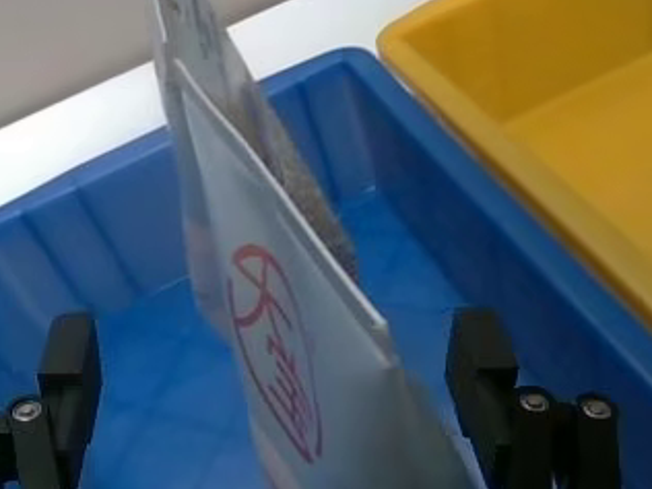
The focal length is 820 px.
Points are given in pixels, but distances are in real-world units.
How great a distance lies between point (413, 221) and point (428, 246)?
12mm

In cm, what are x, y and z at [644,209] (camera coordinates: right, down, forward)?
(12.0, -1.3, 32.0)

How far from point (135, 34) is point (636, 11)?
27.3 cm

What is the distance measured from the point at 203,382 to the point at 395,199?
4.21 inches

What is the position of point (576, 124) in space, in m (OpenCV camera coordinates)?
(0.107, -0.052, 0.360)

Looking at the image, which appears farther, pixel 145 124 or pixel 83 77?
pixel 83 77

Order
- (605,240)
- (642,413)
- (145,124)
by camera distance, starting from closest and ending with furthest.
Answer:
(642,413), (605,240), (145,124)

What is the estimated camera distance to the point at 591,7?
0.351 m

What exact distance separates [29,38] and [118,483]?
0.280 m

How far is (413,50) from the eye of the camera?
309 millimetres

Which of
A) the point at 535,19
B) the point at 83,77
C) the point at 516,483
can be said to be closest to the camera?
the point at 516,483

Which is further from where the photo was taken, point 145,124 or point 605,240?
point 145,124

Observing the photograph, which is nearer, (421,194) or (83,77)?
(421,194)

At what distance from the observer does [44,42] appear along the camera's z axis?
1.486 ft

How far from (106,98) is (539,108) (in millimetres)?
242

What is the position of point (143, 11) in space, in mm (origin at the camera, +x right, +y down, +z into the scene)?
(-108, -138, 470)

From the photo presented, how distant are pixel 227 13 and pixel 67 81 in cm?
10.7

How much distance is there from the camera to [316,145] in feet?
1.076

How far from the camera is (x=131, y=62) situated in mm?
486

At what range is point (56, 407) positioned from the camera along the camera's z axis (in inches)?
6.07

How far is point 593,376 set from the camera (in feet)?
0.731

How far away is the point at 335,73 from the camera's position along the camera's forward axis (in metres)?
0.313

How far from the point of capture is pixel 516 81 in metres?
0.358
